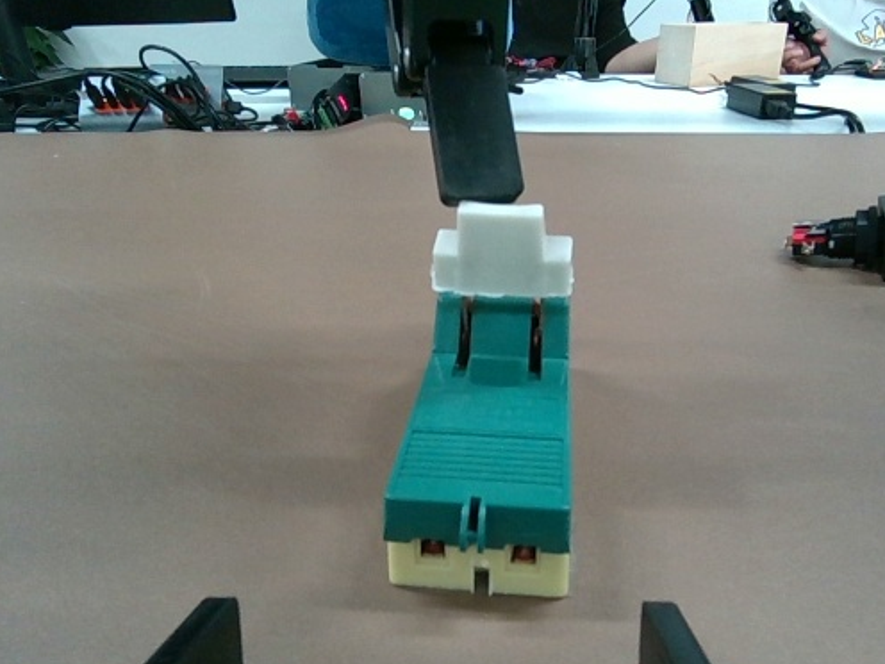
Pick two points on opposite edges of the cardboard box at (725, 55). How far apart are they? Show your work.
Actual size ≈ 19.9 cm
Edge pixels: (657, 55), (780, 55)
Size in the image = 780 - 657 = 123 px
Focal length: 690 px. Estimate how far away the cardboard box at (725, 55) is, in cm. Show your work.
Distance from the camera = focal length · actual size / size in the image = 690 · 19.9 / 123 = 111.6 cm
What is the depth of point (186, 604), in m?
0.166
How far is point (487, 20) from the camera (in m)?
0.217
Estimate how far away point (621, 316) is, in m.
0.313
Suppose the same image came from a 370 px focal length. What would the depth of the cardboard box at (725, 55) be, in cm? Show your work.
Distance from the camera = focal length · actual size / size in the image = 370 · 19.9 / 123 = 59.9 cm
